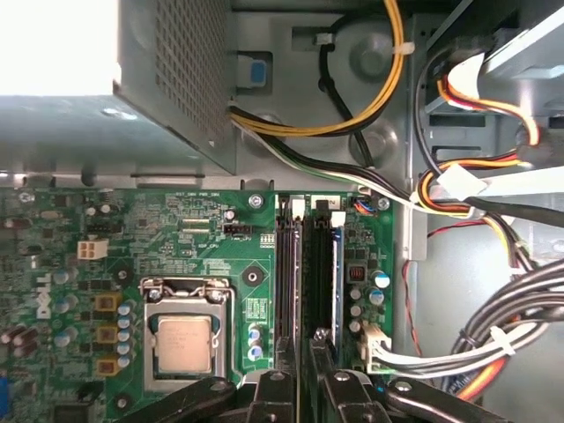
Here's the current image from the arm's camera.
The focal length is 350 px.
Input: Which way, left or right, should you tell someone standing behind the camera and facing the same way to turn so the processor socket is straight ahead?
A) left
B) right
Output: A)
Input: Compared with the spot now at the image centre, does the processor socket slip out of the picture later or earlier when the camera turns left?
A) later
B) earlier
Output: A)
